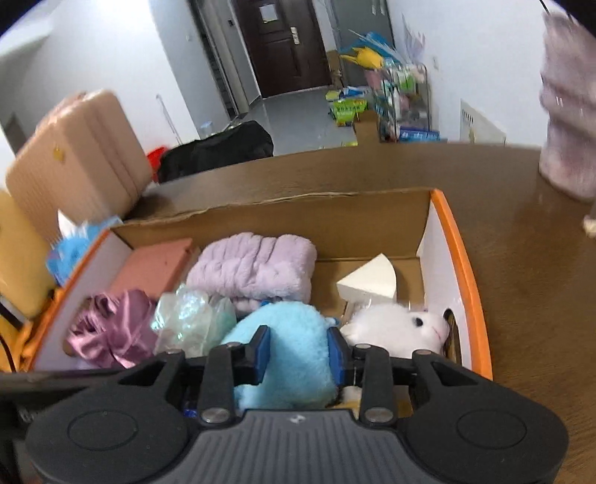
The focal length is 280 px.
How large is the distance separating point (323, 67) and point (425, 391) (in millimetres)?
4611

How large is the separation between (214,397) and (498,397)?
75 millimetres

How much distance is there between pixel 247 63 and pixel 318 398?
469.5 centimetres

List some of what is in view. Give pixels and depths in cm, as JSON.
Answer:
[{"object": "orange-rimmed cardboard box", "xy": [470, 283], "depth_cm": 11.5}, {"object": "fluffy pale-blue plush toy", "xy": [287, 335], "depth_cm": 13.2}]

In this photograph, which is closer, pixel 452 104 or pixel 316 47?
pixel 452 104

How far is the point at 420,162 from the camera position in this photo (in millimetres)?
318

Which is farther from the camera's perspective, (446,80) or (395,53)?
(395,53)

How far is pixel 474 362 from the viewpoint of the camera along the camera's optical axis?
9.5cm

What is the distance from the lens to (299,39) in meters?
3.097

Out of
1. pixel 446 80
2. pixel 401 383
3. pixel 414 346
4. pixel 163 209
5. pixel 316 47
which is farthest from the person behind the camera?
pixel 316 47

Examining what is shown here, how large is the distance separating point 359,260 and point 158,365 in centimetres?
17.9

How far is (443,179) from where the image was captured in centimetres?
28.6

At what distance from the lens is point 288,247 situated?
0.664 feet

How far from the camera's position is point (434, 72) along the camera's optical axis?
3.738 ft

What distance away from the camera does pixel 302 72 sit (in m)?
3.516

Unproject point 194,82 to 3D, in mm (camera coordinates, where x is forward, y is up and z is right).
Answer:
(2209, 1910, -1064)

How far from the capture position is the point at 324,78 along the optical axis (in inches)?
140.29

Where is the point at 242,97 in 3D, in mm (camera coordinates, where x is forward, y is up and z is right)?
(3294, 2410, -789)
